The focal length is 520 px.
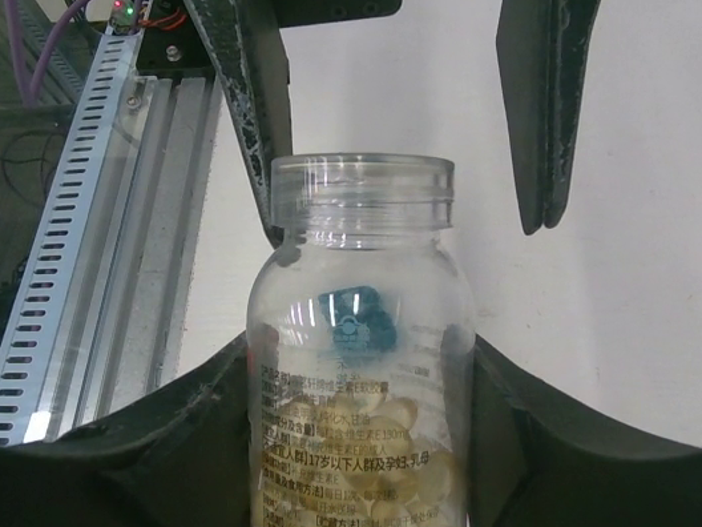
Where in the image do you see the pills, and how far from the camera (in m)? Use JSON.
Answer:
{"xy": [364, 513], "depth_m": 0.093}

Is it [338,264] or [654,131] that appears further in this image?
[654,131]

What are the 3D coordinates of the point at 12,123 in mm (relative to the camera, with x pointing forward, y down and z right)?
(953, -254, -612)

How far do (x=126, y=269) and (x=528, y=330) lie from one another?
0.28 meters

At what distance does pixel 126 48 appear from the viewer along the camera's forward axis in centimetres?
47.8

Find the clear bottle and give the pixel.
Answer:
(360,419)

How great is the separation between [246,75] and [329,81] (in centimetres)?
33.9

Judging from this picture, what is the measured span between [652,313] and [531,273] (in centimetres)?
8.0

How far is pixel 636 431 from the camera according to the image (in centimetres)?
7.5

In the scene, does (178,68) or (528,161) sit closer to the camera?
(528,161)

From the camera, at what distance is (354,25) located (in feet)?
1.52

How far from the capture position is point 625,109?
0.40m

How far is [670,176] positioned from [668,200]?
0.02 metres

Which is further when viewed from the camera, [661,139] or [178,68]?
[178,68]

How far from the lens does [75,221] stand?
0.40 metres

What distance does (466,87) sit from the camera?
1.387 feet

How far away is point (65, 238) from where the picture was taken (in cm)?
39.1

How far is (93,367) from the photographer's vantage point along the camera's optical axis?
344 millimetres

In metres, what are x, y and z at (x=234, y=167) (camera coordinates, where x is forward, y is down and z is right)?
(0.405, -0.074, -0.090)
